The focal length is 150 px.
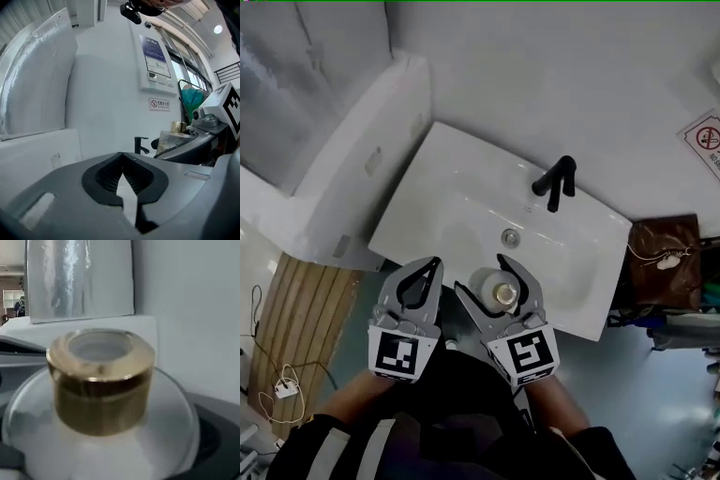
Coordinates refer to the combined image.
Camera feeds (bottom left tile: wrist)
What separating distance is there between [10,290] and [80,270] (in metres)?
4.997

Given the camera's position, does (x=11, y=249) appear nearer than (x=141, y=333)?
No

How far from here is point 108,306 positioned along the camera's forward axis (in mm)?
458

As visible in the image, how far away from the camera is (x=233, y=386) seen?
35.9cm

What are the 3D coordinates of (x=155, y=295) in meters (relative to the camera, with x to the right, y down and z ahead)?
(0.128, -0.219, 0.494)

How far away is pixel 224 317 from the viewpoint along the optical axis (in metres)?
0.338

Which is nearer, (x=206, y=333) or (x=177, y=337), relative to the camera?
(x=206, y=333)

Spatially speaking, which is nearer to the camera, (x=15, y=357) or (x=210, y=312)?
(x=15, y=357)

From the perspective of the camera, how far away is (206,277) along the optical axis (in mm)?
338

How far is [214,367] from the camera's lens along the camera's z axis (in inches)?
15.48

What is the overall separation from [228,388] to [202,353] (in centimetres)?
11.5

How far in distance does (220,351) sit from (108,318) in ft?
1.058

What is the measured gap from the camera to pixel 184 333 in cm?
44.5

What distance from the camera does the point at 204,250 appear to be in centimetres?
31.2

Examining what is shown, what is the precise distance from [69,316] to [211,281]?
0.401 m

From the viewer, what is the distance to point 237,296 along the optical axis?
0.969 feet

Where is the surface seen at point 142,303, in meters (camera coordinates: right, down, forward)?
(0.088, -0.211, 0.550)

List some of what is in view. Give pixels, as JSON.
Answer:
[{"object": "gold cap", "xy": [99, 379]}]
